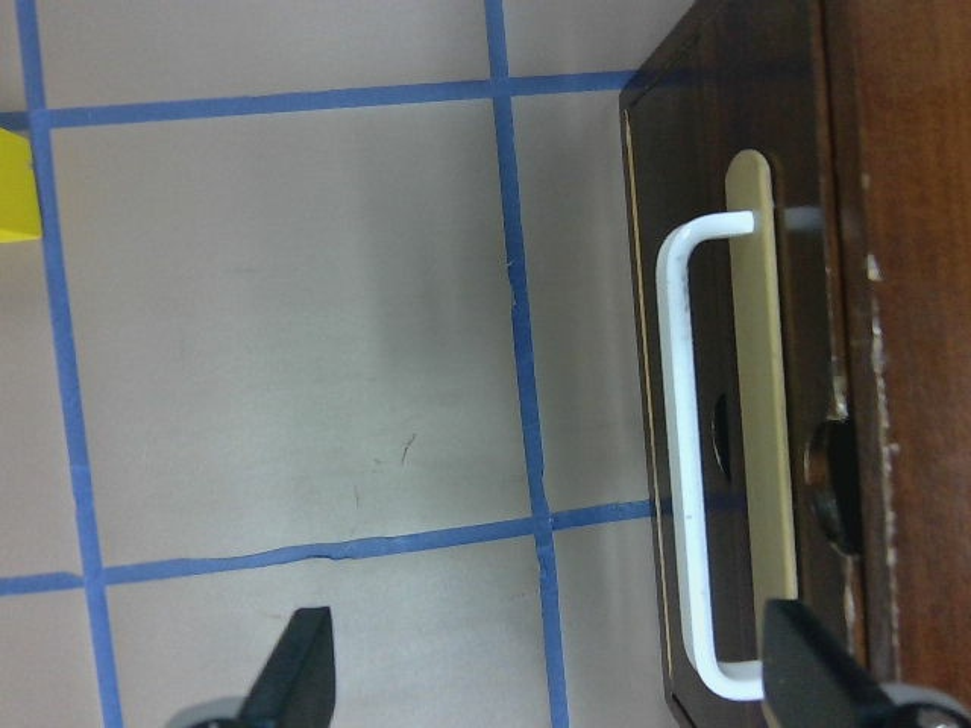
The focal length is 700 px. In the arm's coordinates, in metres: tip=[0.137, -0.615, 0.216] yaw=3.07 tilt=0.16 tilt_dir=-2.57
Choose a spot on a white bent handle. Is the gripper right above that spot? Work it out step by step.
White bent handle: at (736, 681)
Going straight down, the gripper lands at: (462, 464)
Offset right in the image: about 0.079 m
Offset up in the image: about -0.052 m
Image right, in the arm's axes = (cos(yaw), sin(yaw)) = (cos(3.07), sin(3.07)) = (-0.997, 0.072)
Image up, in the arm's axes = (-sin(yaw), cos(yaw)) = (-0.072, -0.997)
Move = offset right * image right + offset up * image up = 0.079 * (-0.997, 0.072) + (-0.052) * (-0.072, -0.997) = (-0.075, 0.058) m
New position = tip + move = (0.137, -0.615) + (-0.075, 0.058) = (0.062, -0.557) m
Length of the move = sqrt((-0.075)^2 + 0.058^2) = 0.095 m
Lined up (within 0.02 m)? 0.095 >= 0.02, so no
